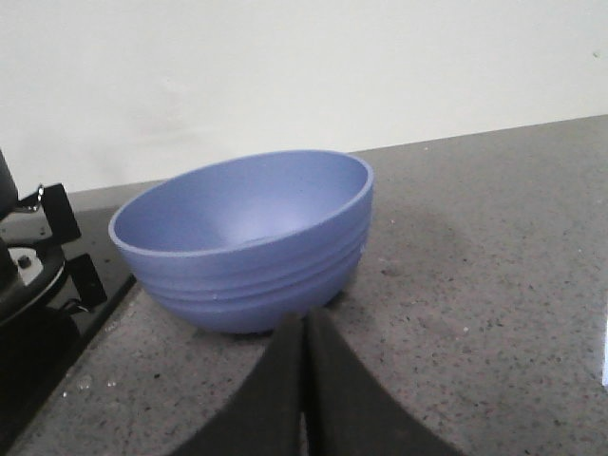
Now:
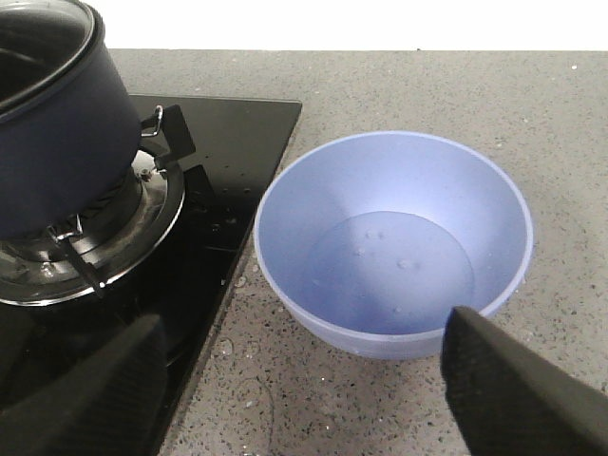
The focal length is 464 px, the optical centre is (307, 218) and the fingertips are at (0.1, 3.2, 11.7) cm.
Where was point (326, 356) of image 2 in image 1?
[201, 364]
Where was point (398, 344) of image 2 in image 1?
[246, 253]
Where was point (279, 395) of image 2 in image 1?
[142, 409]
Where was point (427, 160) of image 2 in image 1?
[291, 174]
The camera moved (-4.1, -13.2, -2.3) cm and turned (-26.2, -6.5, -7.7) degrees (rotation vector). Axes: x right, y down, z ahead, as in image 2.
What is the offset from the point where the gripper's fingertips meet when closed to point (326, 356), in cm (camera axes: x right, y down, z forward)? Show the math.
In image 1: (201, 364)
Lens distortion: small
With the camera's turn undone = (201, 364) rotated by (26.2, 6.5, 7.7) degrees = (255, 135)
Shift in y = 135 - 356 = -221 px
Pixels from centre = 135 - 218 = -83 px
Depth = (focal length * move down - pixels from centre * move ahead) / shift = (464 * (-13.2) - (-83) * (-2.3)) / (-221) = (-6124.8 - 190.9) / (-221) = -6315.7 / (-221) = 28.6 cm
Right of the camera = (x - centre x) * depth / focal length = (326 - 307) * 28.6 / 464 = 1.2 cm
Down from the camera = (y - centre y) * depth / focal length = (356 - 218) * 28.6 / 464 = 8.5 cm
Offset = (right, down, depth) - fingertips = (1.2, 8.5, 28.6) - (0.1, 3.2, 11.7) = (1.1, 5.3, 16.9) cm
Between the fingers? no
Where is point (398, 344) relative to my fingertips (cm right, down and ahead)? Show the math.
In image 1: (246, 253)
Lens distortion: small
With the camera's turn undone = (246, 253) rotated by (26.2, 6.5, 7.7) degrees = (308, 27)
Shift in y = 27 - 344 = -317 px
Pixels from centre = 27 - 218 = -191 px
Depth = (focal length * move down - pixels from centre * move ahead) / shift = (464 * (-13.2) - (-191) * (-2.3)) / (-317) = (-6124.8 - 439.3) / (-317) = -6564.1 / (-317) = 20.7 cm
Right of the camera = (x - centre x) * depth / focal length = (398 - 307) * 20.7 / 464 = 4.1 cm
Down from the camera = (y - centre y) * depth / focal length = (344 - 218) * 20.7 / 464 = 5.6 cm
Offset = (right, down, depth) - fingertips = (4.1, 5.6, 20.7) - (0.1, 3.2, 11.7) = (4.0, 2.4, 9.0) cm
Between the fingers? no
